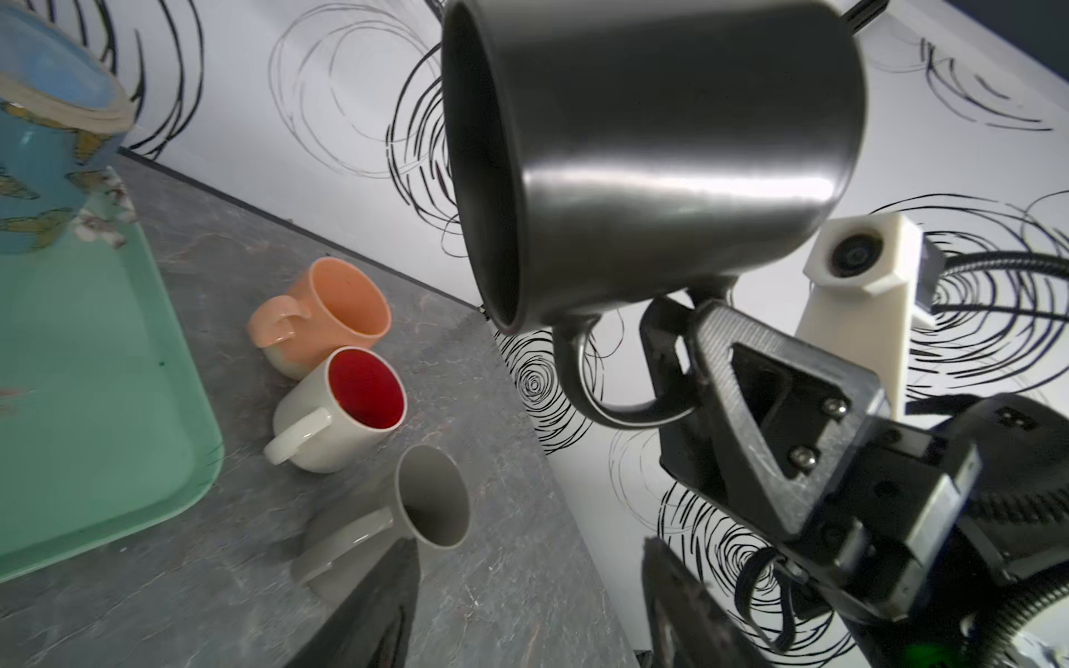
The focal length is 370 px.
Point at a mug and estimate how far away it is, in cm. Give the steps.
Location: (339, 432)
Edge pixels: (300, 381), (366, 453)
Span in pixels = √((366 − 300)² + (453 − 381)²) = 98 px
Actual span ≈ 8.0 cm
Distance = focal length × actual span / span in pixels = 370 × 8.0 / 98 = 30.2 cm
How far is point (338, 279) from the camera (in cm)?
38.8
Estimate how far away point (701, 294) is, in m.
0.12
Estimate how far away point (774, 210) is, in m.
0.10
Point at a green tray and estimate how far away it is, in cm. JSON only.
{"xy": [109, 430], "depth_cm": 23.9}
